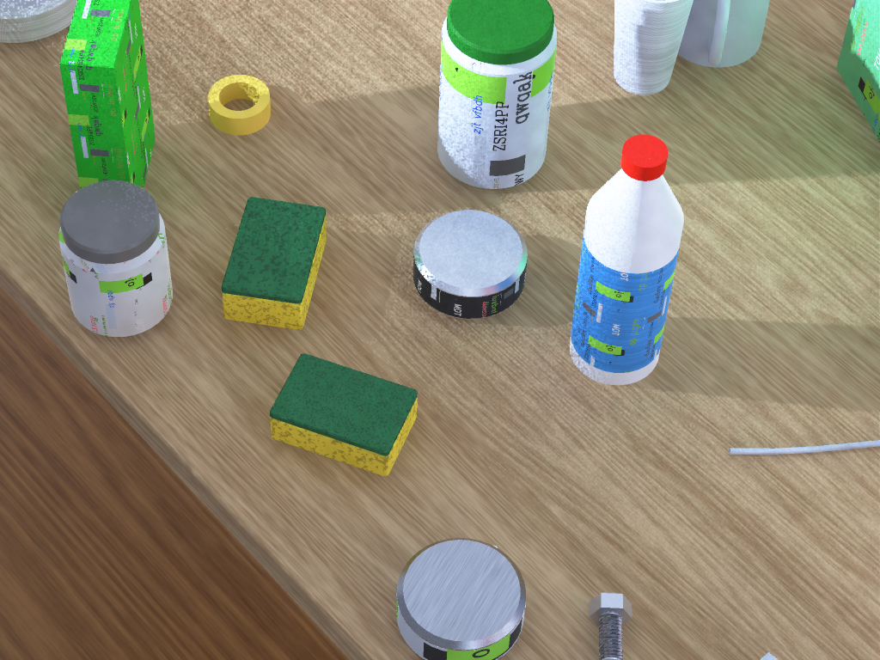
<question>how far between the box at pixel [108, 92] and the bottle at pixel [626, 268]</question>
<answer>Estimated: 0.39 m.</answer>
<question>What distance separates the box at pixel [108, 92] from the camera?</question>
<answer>1.45 m.</answer>
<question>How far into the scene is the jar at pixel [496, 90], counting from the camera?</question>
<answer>It's about 1.50 m away.</answer>
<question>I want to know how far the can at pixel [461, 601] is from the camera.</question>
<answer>Depth: 1.32 m.</answer>
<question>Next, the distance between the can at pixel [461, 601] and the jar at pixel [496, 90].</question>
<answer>Roughly 0.40 m.</answer>
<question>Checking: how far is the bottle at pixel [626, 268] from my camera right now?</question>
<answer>Maybe 1.37 m.</answer>
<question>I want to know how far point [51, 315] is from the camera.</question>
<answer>It's roughly 1.50 m from the lens.</answer>
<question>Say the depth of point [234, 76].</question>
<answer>1.63 m from the camera.</answer>
